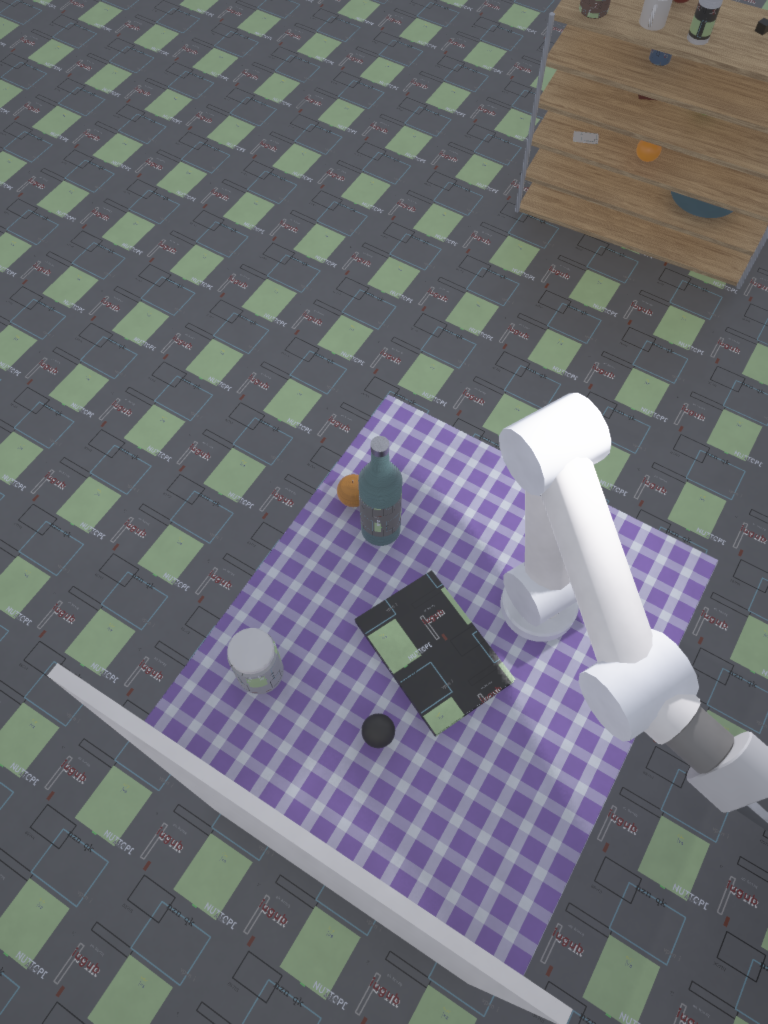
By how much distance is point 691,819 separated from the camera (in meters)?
2.13

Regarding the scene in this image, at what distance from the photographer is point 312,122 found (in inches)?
133.05

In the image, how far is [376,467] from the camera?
4.465ft

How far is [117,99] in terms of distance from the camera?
11.310ft

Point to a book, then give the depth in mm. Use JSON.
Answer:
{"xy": [434, 652], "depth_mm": 1458}

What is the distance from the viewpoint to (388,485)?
1394 millimetres

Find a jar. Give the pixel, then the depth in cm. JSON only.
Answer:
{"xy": [255, 660], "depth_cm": 133.8}

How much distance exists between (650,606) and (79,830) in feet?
5.07

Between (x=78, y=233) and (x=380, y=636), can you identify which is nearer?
(x=380, y=636)

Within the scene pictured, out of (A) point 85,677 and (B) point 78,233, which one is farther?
(B) point 78,233

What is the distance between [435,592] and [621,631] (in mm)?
482

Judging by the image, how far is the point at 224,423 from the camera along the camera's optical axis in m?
2.70

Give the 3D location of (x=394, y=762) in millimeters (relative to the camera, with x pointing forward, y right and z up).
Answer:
(1387, 18, -418)

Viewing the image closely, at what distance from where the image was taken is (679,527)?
99.37 inches

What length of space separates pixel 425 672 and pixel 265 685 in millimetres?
275

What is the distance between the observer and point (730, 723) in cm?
224.9

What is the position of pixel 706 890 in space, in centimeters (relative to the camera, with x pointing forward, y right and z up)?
(205.8, 79.9, -93.8)

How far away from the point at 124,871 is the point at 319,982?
553mm

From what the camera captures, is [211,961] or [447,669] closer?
[447,669]
